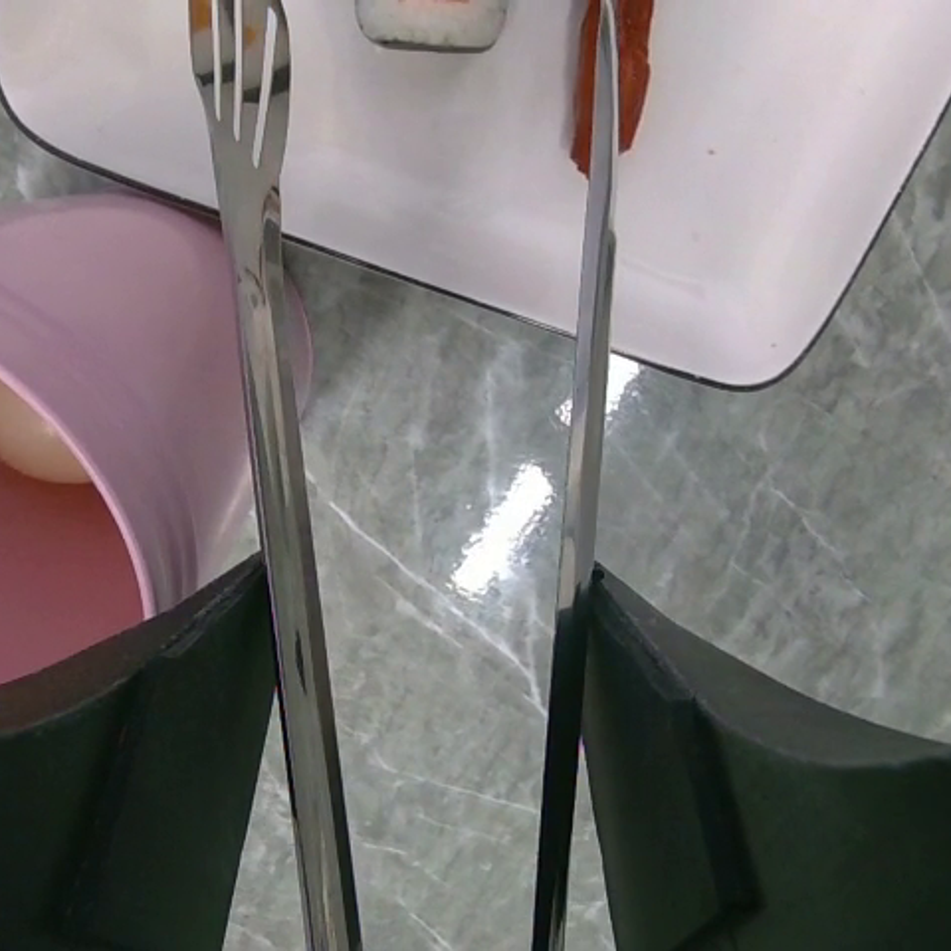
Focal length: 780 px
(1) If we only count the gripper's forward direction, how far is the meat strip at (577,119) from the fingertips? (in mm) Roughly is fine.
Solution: 143 millimetres.
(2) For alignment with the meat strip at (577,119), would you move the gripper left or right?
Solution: Right.
